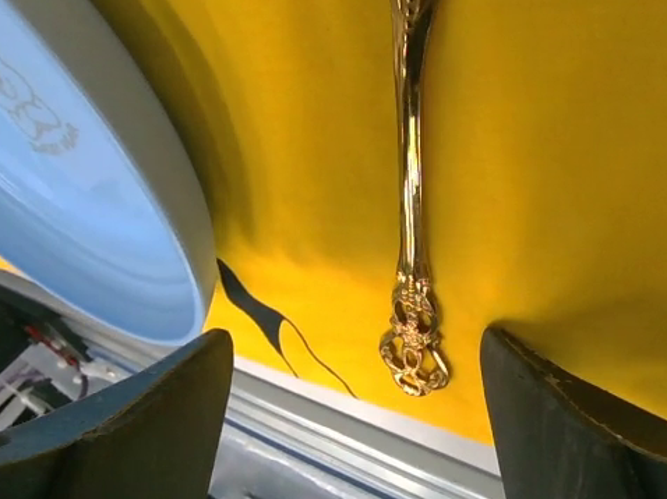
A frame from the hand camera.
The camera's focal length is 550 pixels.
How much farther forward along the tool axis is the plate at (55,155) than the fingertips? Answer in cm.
7.8
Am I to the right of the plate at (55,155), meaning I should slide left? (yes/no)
Yes.
